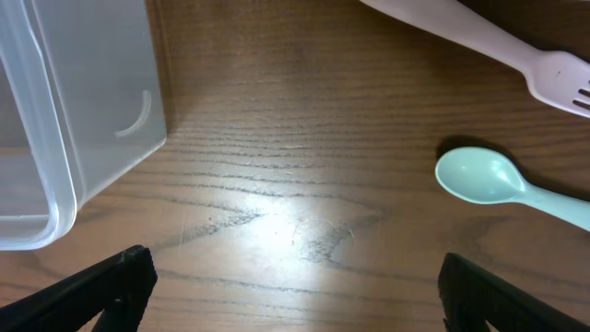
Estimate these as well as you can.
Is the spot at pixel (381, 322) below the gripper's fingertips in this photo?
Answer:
yes
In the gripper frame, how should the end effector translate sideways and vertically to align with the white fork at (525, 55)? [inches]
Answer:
4.8 in right / 2.3 in up
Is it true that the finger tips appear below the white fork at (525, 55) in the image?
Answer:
yes
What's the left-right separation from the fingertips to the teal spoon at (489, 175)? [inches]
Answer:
4.6 in right
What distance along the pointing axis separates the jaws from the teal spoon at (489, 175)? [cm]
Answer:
~8.7 cm
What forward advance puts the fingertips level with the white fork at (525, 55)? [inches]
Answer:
~3.7 in
